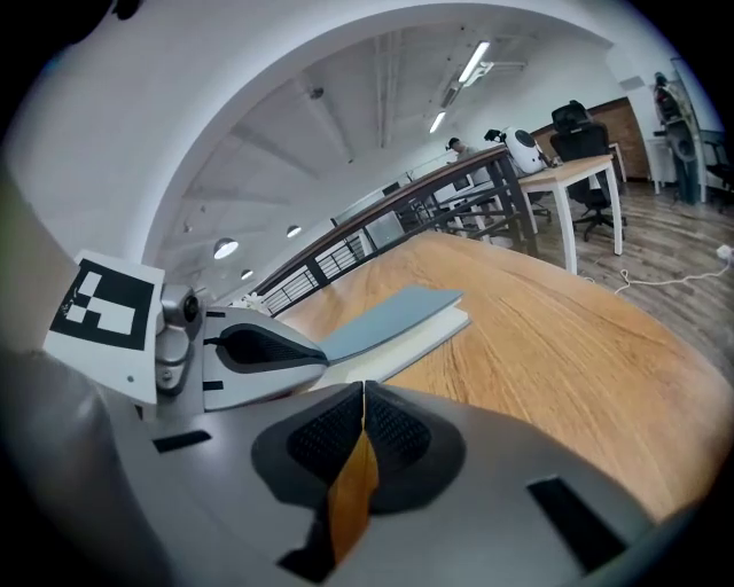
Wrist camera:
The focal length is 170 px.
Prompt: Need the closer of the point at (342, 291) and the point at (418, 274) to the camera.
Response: When the point at (342, 291) and the point at (418, 274) are compared by distance to the camera, the closer is the point at (418, 274).

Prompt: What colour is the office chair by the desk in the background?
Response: Black

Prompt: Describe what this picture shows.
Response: A fisheye view of an office shows two grey grippers with black fingertips by a wooden table, with a flat book-like item on it and desks and chairs behind a railing.

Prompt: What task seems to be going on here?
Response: Handling a flat, book-like item

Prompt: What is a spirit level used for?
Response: It is used to check whether a surface is perfectly horizontal or vertical.

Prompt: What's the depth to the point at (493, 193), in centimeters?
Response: The z-distance from the camera to the point at (493, 193) is 78.7 centimetres.

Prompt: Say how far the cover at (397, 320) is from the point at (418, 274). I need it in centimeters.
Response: From the cover at (397, 320) to the point at (418, 274) it is 15.8 centimetres.

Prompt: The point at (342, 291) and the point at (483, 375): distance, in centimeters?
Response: Measured in 3D, the distance from the point at (342, 291) to the point at (483, 375) is 52.2 centimetres.

